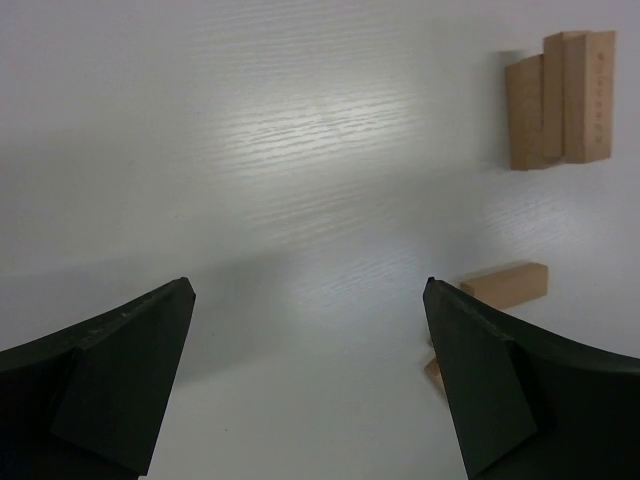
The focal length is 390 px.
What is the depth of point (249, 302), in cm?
23.6
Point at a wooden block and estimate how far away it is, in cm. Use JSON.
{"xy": [590, 54], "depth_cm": 22.7}
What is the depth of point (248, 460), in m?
0.254
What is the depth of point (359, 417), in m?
0.281
